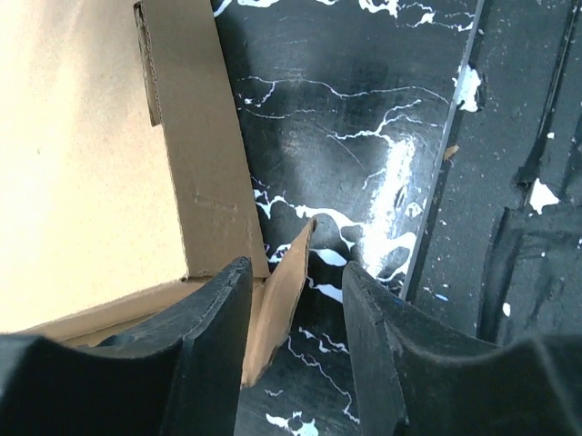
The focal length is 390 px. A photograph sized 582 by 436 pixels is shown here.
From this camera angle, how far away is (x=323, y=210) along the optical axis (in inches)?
7.39

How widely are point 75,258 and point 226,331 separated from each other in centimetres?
9.5

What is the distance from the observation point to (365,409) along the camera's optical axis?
96 millimetres

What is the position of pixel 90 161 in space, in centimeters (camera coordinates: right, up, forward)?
(-8.3, 2.4, 16.5)

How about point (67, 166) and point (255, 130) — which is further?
point (255, 130)

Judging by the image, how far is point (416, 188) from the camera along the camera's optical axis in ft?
0.56

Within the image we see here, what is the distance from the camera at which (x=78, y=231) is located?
16.2cm

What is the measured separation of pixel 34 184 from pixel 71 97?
43 millimetres

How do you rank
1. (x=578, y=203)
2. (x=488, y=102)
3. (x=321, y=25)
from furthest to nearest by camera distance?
(x=321, y=25) > (x=488, y=102) > (x=578, y=203)

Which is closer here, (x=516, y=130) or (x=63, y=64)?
(x=516, y=130)

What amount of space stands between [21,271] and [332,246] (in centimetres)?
13.8

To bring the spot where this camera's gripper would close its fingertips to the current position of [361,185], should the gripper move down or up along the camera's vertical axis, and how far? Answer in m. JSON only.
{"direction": "up", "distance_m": 0.034}

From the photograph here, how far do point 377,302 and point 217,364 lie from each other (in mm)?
41

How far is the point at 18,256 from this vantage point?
0.18 metres

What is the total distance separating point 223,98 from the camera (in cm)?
20.4

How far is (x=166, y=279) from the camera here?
14.0 cm

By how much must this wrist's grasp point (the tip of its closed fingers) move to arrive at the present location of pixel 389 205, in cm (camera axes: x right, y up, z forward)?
(4.2, 2.5, 2.6)

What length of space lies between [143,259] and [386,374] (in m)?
0.10

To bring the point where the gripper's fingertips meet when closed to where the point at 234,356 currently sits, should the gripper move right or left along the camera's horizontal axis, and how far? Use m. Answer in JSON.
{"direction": "left", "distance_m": 0.018}

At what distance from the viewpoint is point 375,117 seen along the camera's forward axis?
184mm

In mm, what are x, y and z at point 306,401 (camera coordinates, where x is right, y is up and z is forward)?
(7, -83, 177)

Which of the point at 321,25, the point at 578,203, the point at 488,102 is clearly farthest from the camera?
the point at 321,25

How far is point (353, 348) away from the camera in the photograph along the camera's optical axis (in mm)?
114

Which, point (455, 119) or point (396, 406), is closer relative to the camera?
point (396, 406)

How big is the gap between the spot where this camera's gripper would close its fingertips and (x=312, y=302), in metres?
0.04

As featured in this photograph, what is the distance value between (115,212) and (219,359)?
3.51 inches

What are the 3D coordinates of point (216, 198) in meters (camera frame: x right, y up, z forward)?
(-0.031, 0.008, 0.169)
